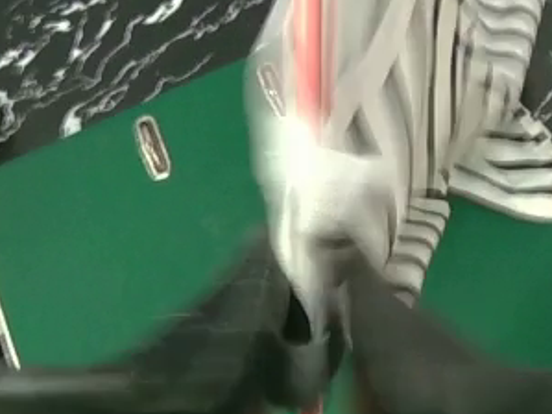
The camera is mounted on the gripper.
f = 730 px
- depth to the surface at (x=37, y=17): 23.6 inches
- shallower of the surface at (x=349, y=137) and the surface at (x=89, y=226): The surface at (x=349, y=137)
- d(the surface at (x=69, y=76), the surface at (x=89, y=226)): 7.2 inches
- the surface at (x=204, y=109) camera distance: 17.1 inches
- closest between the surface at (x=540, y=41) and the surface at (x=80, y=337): The surface at (x=80, y=337)
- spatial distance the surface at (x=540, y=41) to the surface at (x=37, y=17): 15.7 inches
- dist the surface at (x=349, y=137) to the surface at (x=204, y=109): 12.0 inches
